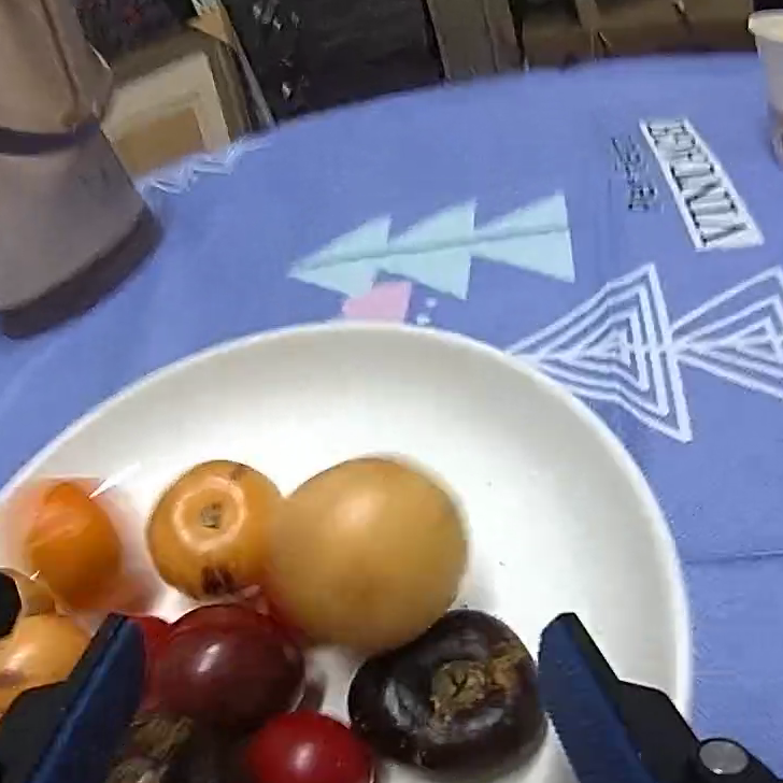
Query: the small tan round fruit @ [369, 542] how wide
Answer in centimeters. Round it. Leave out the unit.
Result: 5
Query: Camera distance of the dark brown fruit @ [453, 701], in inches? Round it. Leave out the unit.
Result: 6
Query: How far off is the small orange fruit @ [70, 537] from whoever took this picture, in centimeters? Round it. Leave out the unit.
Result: 20
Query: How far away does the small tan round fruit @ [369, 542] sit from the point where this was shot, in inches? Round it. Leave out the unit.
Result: 6
